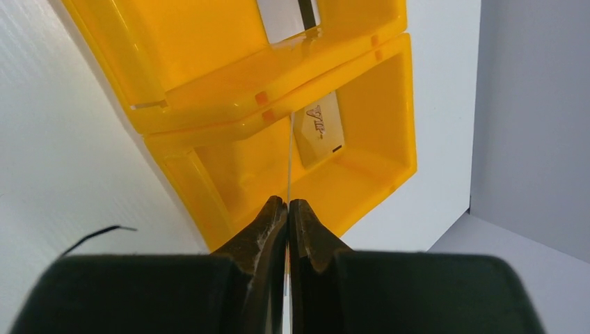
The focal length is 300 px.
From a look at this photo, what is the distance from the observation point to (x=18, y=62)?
0.501 feet

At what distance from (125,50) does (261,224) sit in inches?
4.30

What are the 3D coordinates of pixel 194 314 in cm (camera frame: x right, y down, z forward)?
(-1.0, 1.5, 3.0)

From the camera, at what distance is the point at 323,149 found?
0.931 ft

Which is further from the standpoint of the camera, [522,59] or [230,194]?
[522,59]

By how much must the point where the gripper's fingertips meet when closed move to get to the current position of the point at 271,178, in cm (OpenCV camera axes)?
(-1.6, -0.7, 11.0)

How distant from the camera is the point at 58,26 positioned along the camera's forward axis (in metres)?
0.157

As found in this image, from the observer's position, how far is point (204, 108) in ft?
0.493

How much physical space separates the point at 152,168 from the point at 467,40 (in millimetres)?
412

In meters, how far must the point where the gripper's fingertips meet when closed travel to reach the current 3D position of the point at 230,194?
0.101

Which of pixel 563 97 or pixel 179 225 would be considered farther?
pixel 563 97

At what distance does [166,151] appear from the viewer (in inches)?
6.65

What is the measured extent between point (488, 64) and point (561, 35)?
0.283ft

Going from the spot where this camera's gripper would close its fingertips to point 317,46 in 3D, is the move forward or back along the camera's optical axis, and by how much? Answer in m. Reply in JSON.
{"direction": "forward", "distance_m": 0.040}

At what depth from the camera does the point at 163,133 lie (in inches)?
6.45

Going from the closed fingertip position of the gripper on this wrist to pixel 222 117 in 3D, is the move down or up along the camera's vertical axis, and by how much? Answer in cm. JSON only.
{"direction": "up", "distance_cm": 4.2}

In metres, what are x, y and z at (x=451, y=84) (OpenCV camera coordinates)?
(0.214, -0.109, 0.401)

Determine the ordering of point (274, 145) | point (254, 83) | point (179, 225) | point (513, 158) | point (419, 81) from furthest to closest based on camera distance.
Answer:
point (513, 158) → point (419, 81) → point (274, 145) → point (179, 225) → point (254, 83)

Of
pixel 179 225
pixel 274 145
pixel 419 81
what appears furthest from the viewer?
pixel 419 81

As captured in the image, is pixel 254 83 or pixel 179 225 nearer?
pixel 254 83

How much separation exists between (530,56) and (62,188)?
1.795ft

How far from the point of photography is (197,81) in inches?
7.84

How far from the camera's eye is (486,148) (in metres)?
0.519

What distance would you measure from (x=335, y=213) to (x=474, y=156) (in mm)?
424

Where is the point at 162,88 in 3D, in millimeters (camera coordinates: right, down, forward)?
(-67, -40, 154)

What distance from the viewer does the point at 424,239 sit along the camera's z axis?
499 millimetres

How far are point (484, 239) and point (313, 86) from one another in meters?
0.561
